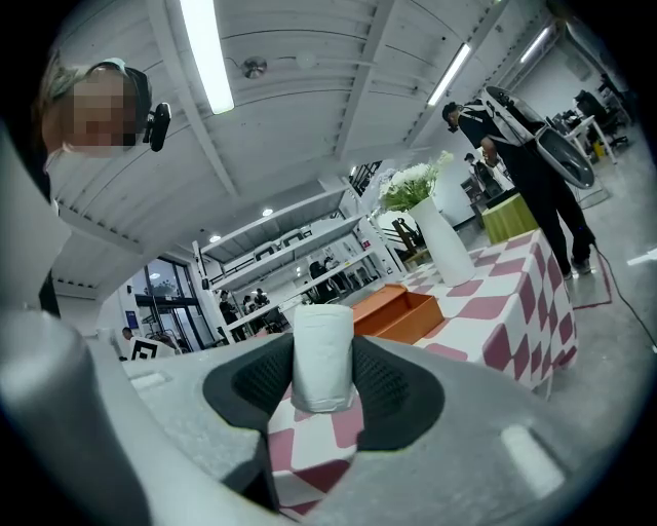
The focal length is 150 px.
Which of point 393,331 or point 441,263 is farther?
point 441,263

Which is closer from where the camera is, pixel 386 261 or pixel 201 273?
pixel 201 273

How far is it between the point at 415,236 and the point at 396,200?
13.227 feet

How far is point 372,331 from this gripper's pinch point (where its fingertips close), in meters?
0.33

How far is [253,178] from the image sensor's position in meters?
2.21

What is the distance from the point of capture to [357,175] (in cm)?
524.1

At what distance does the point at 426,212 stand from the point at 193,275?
8.55m

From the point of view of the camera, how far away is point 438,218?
0.34m

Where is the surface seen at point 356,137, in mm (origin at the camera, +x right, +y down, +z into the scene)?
(589, -2271, 2414)

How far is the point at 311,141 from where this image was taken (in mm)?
2108

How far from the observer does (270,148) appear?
1.88 metres

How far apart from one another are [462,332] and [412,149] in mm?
4549

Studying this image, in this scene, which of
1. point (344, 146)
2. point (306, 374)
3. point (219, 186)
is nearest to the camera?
point (306, 374)

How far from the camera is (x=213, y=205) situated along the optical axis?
6.832 feet

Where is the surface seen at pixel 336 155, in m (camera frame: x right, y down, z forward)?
(0.208, -1.932, 2.569)

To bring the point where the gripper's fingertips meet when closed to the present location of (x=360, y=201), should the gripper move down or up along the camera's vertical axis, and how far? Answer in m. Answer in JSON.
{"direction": "up", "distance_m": 0.771}

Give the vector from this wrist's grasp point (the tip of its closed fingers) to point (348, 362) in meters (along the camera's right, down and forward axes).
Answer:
(0.023, 0.017, -0.013)

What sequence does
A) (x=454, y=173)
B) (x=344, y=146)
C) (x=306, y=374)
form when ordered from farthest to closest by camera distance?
(x=454, y=173) > (x=344, y=146) > (x=306, y=374)

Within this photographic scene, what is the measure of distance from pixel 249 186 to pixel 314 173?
3.686 feet

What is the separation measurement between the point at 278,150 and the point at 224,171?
85.9cm

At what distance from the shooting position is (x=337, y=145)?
2378 millimetres

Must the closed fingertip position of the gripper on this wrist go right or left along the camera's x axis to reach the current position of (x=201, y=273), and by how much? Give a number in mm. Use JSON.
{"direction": "left", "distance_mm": 1256}

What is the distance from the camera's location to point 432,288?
1.396ft

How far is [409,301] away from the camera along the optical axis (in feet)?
1.23

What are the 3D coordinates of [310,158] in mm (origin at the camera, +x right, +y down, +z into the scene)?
(-257, -1787, 2465)

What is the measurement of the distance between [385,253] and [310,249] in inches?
40.11

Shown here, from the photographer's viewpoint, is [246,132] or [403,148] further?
[403,148]
